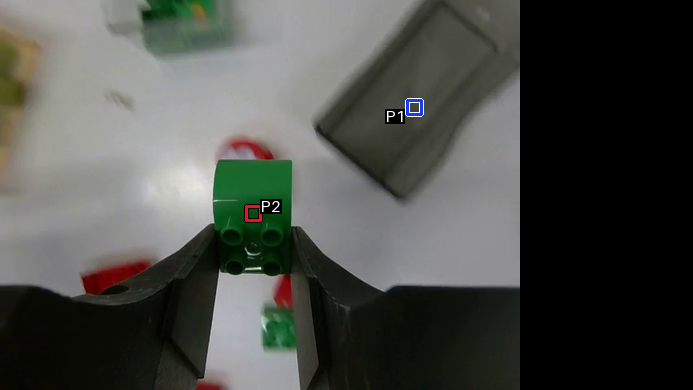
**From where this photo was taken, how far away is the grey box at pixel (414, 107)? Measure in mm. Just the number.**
264

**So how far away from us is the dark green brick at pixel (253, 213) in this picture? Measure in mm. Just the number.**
128

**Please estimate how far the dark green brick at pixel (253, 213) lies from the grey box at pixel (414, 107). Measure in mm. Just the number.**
203

